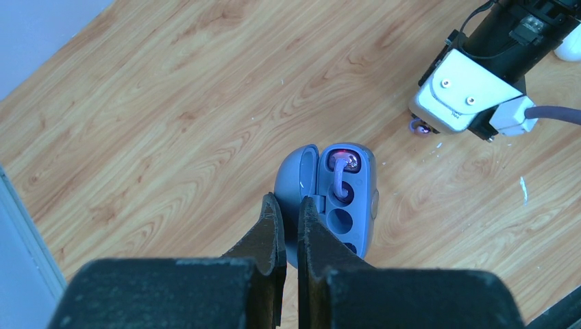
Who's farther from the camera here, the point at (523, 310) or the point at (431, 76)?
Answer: the point at (523, 310)
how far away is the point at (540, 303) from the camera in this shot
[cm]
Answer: 33 centimeters
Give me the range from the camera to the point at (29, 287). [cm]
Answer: 44 centimeters
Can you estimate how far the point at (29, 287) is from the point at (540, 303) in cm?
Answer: 69 centimeters
